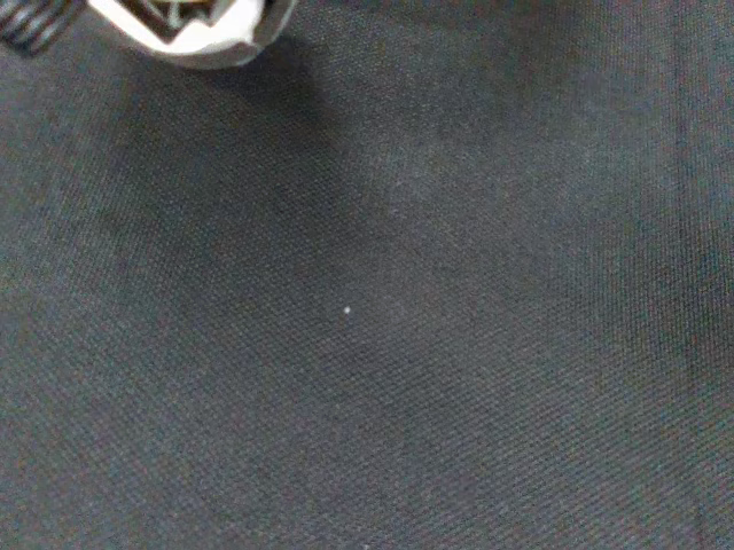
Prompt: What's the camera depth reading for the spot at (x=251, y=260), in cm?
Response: 10.9 cm

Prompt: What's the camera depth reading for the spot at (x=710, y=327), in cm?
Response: 11.5 cm

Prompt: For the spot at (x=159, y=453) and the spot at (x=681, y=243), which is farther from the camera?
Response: the spot at (x=681, y=243)

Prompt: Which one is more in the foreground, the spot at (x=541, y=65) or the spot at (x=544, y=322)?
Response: the spot at (x=544, y=322)

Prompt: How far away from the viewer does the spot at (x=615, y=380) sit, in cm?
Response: 10.9 cm

